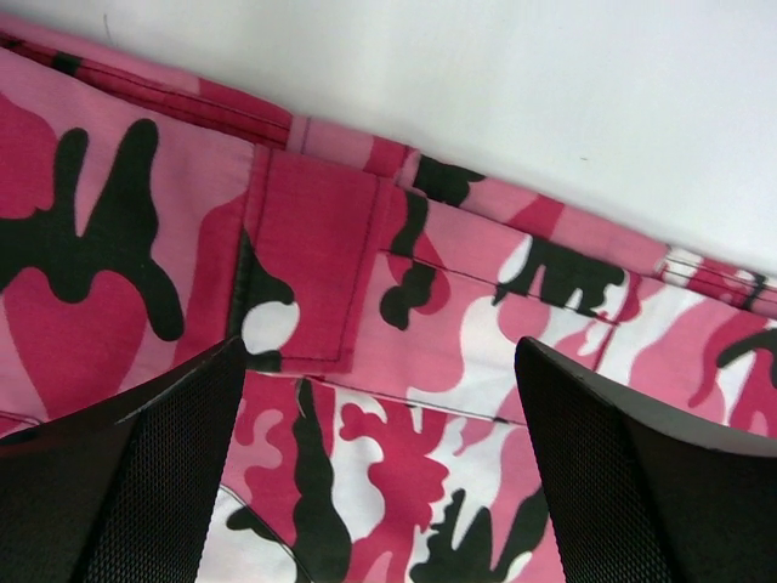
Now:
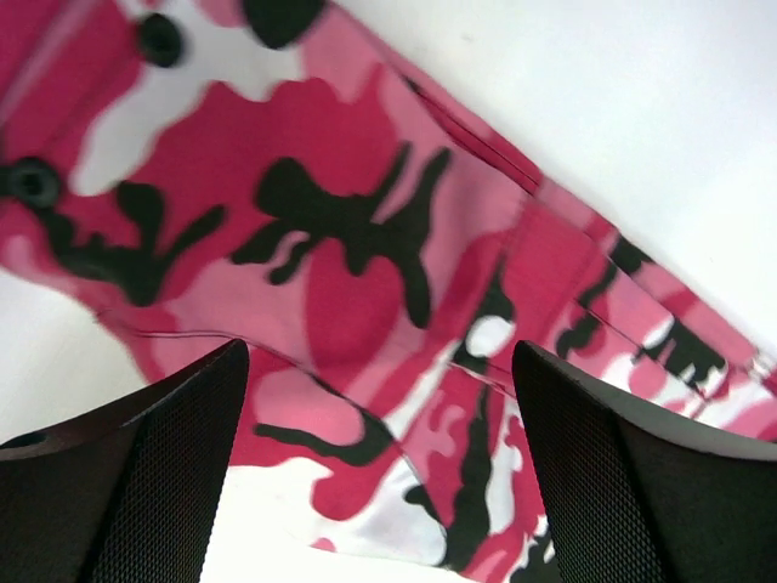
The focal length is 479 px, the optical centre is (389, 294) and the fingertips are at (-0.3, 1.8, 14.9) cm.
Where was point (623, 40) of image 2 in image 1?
out of view
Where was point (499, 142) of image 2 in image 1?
[217, 93]
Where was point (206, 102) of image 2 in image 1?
out of view
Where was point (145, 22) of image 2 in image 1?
out of view
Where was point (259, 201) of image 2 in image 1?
out of view
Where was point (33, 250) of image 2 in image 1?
out of view
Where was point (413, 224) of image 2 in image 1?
[117, 225]
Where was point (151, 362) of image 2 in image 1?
out of view
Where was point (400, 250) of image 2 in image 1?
[120, 259]
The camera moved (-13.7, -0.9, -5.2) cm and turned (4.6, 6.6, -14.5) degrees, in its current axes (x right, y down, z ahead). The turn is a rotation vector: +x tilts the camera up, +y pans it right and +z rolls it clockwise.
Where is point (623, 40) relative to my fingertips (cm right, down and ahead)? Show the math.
In image 1: out of view, so can't triangulate
Depth ≈ 27.3 cm
Right of the camera ≈ 13.5 cm
Down from the camera ≈ -14.7 cm
Offset = (right, down, depth) − fingertips = (13.5, -14.7, 27.3) − (-0.3, 1.8, 14.9) = (13.8, -16.5, 12.4) cm
Between the fingers? no
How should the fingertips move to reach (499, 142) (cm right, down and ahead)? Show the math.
In image 1: (217, 93)
Lens distortion: small
Corrected for the turn = (217, 93) rotated by (-4.6, -6.6, 14.5) degrees = (212, 86)
Parallax in x = 212 − 499 = -287 px
Pixels from centre = 212 − 389 = -177 px
Depth = (focal length × move right − pixels from centre × move ahead) ÷ parallax = (479 × (-13.7) − (-177) × (-5.2)) ÷ (-287) = (-6562.3 − 920.4) ÷ (-287) = -7482.7 ÷ (-287) = 26.1 cm
Right of the camera = (x − centre x) × depth ÷ focal length = (499 − 389) × 26.1 ÷ 479 = 6.0 cm
Down from the camera = (y − centre y) × depth ÷ focal length = (142 − 294) × 26.1 ÷ 479 = -8.3 cm
Offset = (right, down, depth) − fingertips = (6.0, -8.3, 26.1) − (-0.3, 1.8, 14.9) = (6.3, -10.1, 11.2) cm
Between the fingers? no
